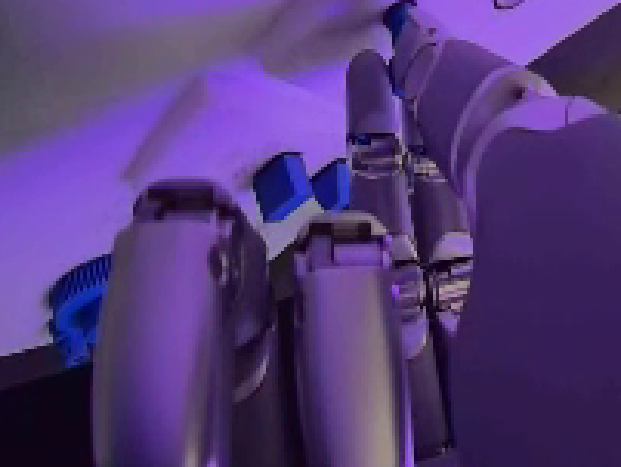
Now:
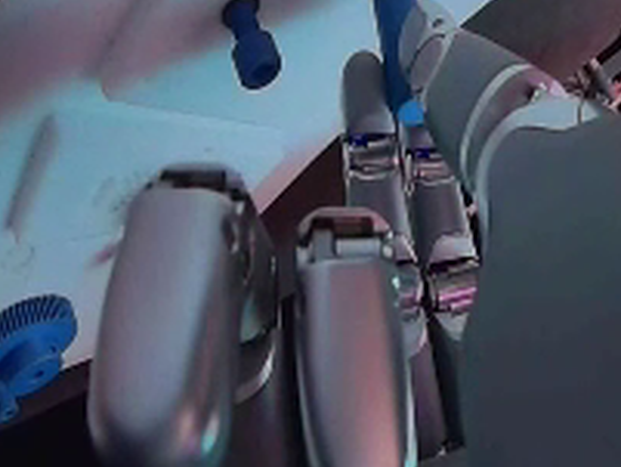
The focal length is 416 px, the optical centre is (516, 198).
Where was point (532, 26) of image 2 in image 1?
[608, 53]
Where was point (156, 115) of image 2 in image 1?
[298, 94]
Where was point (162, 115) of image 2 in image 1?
[303, 95]
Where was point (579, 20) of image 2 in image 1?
out of view
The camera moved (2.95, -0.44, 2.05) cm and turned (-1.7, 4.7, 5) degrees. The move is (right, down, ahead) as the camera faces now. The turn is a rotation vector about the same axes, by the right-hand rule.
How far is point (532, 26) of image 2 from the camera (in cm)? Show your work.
In image 1: (608, 53)
Lens distortion: too large to triangulate
Depth ≈ 33.3 cm
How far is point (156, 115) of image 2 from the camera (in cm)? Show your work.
In image 1: (298, 94)
Lens distortion: too large to triangulate
Depth ≈ 10.8 cm
